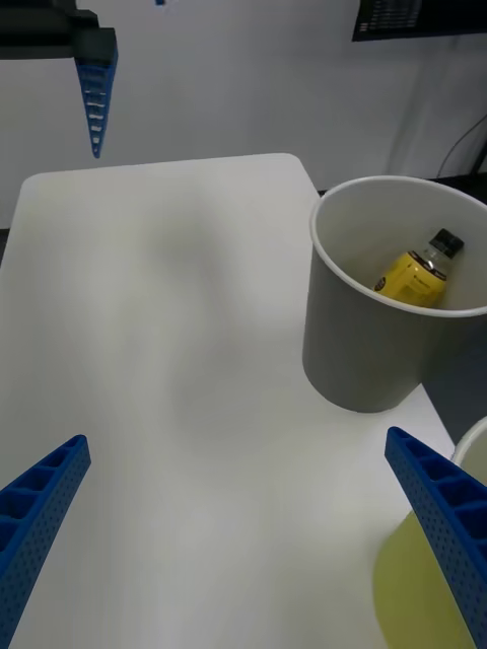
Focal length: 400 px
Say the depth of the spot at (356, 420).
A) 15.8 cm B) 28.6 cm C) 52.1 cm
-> C) 52.1 cm
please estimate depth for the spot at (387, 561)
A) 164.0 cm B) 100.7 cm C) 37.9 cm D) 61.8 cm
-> C) 37.9 cm
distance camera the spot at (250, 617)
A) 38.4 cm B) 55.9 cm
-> A) 38.4 cm
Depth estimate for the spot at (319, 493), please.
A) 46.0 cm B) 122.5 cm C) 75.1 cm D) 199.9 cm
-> A) 46.0 cm
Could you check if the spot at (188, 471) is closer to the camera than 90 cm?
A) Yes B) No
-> A) Yes
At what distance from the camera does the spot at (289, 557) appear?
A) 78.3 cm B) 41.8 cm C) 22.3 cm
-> B) 41.8 cm
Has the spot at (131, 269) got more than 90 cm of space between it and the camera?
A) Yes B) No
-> B) No
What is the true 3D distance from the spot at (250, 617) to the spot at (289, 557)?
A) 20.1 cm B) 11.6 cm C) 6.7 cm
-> C) 6.7 cm
